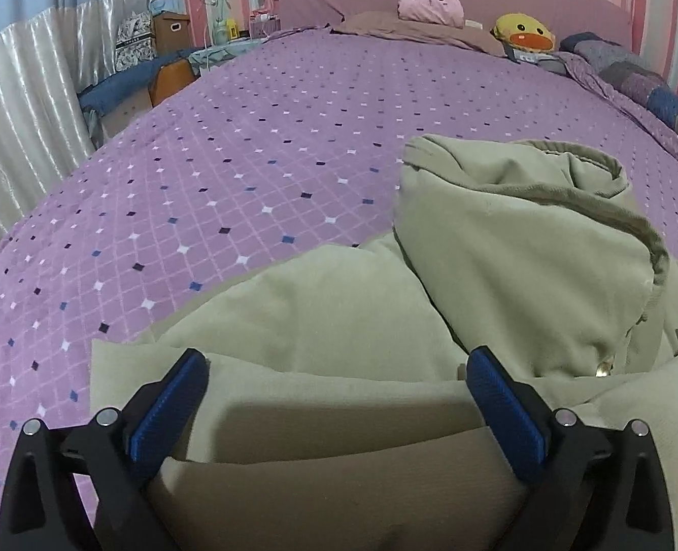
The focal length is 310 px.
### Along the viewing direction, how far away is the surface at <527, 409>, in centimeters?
Around 6.9 centimeters.

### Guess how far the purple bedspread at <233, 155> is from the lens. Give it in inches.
Roughly 11.7 inches from the viewpoint.

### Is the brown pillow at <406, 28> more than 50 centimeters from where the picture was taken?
Yep.

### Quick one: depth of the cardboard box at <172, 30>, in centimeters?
The camera is 113.6 centimeters from the cardboard box at <172, 30>.

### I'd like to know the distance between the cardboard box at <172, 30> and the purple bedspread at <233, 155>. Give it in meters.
Close to 1.674 meters.

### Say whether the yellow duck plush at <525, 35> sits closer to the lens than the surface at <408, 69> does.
Nope.

